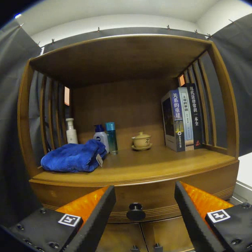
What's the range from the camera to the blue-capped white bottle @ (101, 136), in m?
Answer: About 0.552 meters
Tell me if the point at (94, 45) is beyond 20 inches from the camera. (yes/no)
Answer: No
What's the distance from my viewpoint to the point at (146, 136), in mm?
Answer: About 545 millimeters
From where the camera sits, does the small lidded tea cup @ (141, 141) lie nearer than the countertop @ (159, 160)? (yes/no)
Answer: No
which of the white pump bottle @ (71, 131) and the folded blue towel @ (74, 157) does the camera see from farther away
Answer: The white pump bottle
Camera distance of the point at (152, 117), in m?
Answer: About 0.639 meters
